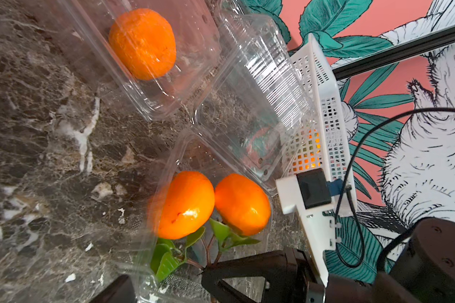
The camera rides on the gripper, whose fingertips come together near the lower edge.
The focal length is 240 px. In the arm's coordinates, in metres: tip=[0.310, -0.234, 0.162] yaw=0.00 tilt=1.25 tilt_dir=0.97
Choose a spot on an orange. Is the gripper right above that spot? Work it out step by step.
Orange: pixel (243, 203)
Where the gripper would land: (61, 279)
Offset right in the picture ~ 0.087 m
Offset up in the picture ~ 0.056 m
Picture right, in the arm's axes = (cos(yaw), sin(yaw)) = (cos(0.00), sin(0.00)) = (1.000, 0.000)
Picture up, in the arm's axes = (-sin(yaw), cos(yaw)) = (0.000, 1.000)
Move = offset right * picture right + offset up * picture up = 0.087 * (1.000, 0.000) + 0.056 * (0.000, 1.000) = (0.087, 0.056) m
New position = tip + move = (0.310, -0.234) + (0.087, 0.056) = (0.397, -0.178) m
Length of the move = sqrt(0.087**2 + 0.056**2) = 0.103 m
Lined up (within 0.02 m)? 0.103 >= 0.02, so no
